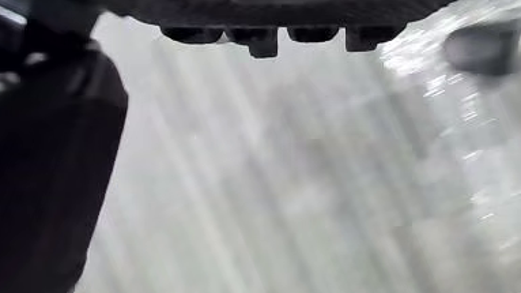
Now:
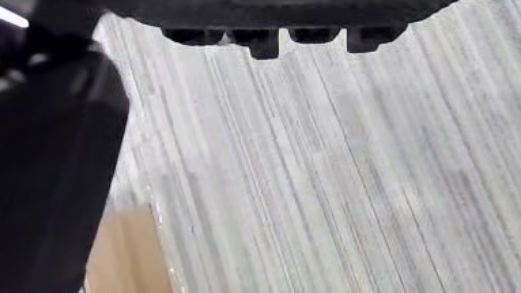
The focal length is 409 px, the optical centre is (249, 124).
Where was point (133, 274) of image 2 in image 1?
hidden
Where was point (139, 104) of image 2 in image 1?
hidden
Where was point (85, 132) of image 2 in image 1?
on the gripper
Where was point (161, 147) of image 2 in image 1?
hidden
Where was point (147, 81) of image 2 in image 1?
hidden
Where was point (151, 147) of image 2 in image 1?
hidden
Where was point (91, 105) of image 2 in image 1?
on the gripper
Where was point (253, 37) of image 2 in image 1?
on the gripper
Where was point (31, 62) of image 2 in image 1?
on the gripper
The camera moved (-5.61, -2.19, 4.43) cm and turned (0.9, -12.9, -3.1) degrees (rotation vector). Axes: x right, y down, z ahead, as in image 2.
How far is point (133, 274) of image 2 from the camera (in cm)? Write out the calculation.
Same point in image 1: hidden, so can't triangulate
Estimated depth: about 109.0 cm
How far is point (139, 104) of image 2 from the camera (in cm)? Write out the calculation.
Same point in image 1: hidden, so can't triangulate
Estimated depth: about 108.9 cm
